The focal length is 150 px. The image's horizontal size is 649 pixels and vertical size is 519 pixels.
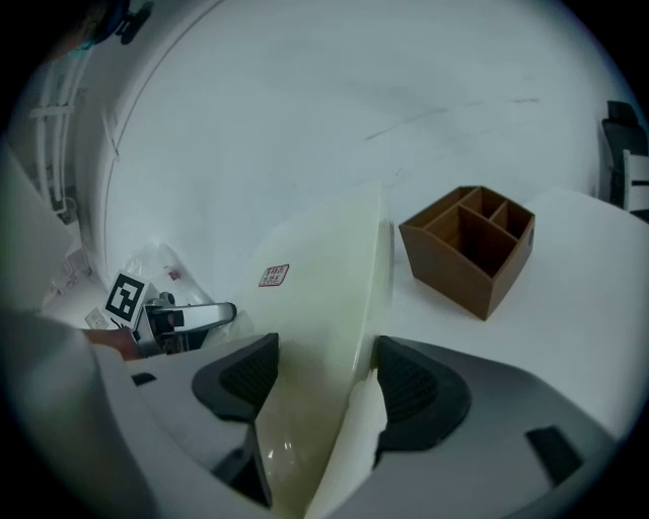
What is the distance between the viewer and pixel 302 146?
0.430m

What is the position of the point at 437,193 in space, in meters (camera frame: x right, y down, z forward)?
(0.396, -0.231, 0.446)

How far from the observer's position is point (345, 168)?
45.4cm

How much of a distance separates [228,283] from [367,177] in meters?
0.827

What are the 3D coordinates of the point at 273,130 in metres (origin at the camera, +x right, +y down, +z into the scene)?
(-0.174, -0.427, 0.406)

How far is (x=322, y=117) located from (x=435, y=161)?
15.70 inches

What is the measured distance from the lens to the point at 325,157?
0.442 meters

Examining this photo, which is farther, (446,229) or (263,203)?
(263,203)

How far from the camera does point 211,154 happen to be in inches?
17.54

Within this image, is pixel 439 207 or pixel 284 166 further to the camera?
pixel 284 166

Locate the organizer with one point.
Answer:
(469, 243)

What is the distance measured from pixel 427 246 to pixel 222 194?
0.696 metres

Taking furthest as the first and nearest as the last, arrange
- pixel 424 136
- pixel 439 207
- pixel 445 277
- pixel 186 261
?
pixel 186 261, pixel 424 136, pixel 439 207, pixel 445 277

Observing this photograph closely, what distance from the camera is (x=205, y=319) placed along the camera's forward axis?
5.49 inches

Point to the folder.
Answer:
[325,334]

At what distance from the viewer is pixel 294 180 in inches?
19.13

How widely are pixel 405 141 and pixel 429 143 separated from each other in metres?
0.089

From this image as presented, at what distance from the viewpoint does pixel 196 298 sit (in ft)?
2.591

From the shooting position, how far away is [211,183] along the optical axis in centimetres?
50.3
